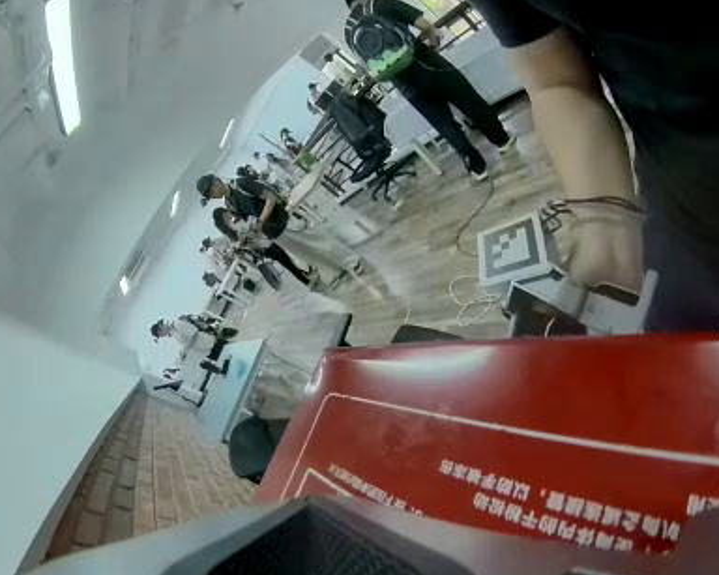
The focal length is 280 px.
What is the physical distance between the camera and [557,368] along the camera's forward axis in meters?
0.079

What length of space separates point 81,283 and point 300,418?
3.326 m

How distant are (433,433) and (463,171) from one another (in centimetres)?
296.2

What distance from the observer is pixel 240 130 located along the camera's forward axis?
144.44 inches

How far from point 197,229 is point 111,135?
1752mm

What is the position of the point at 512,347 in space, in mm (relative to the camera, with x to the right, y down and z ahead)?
(54, 19, 95)

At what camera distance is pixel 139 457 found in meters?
0.695

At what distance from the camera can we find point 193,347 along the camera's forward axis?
296.9cm

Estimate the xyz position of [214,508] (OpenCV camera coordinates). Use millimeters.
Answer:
(-425, 658, 602)

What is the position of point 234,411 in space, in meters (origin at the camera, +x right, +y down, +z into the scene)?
(-0.889, 0.873, 1.752)

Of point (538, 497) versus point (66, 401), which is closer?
point (538, 497)

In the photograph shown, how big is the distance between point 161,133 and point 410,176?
275.8 centimetres

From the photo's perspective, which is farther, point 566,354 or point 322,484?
point 322,484

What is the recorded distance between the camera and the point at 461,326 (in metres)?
1.710

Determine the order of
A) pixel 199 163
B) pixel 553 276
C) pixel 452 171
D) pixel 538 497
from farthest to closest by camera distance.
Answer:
pixel 199 163 > pixel 452 171 > pixel 553 276 > pixel 538 497

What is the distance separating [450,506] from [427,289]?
6.779 feet

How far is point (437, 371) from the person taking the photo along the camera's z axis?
110 millimetres

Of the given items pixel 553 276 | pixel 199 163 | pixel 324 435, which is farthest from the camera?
pixel 199 163

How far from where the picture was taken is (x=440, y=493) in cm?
7.3

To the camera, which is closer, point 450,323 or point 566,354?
point 566,354

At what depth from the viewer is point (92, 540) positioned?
220mm

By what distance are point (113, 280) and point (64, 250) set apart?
23.37 inches

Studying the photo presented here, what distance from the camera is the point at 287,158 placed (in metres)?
4.031
